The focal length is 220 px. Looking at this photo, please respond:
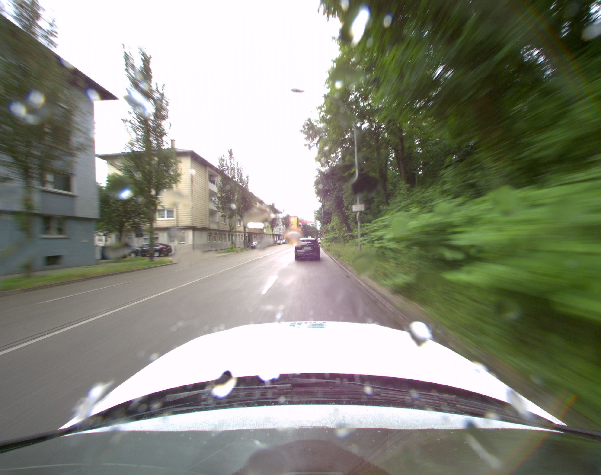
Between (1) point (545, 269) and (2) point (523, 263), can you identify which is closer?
(1) point (545, 269)

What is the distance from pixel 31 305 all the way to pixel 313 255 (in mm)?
11914

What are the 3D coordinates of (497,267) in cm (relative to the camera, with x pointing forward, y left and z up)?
(199, -170, -28)

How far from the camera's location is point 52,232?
1356 cm

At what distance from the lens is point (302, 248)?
49.3ft

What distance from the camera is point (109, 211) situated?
67.6 ft

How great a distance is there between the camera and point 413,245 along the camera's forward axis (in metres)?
4.97

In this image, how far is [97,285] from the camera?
8800mm

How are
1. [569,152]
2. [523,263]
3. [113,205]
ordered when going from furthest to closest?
1. [113,205]
2. [569,152]
3. [523,263]

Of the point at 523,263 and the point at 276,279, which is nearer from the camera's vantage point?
the point at 523,263

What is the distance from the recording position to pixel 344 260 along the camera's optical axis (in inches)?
524

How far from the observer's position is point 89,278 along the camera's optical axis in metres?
10.6

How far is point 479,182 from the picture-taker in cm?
848

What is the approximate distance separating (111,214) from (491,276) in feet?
80.1

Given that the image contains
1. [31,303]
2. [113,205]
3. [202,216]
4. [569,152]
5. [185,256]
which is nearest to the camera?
[569,152]

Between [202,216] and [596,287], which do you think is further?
[202,216]

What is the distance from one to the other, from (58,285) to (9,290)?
1.28 m

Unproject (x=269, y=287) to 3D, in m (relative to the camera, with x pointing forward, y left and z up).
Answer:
(7.29, 1.15, -1.63)

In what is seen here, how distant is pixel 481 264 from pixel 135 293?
8594mm

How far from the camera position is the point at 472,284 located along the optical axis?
7.18ft

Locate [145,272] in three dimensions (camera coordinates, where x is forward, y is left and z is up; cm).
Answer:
(1261, 891, -200)

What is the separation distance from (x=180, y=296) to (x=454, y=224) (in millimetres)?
6818

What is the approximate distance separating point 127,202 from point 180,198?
36.5ft
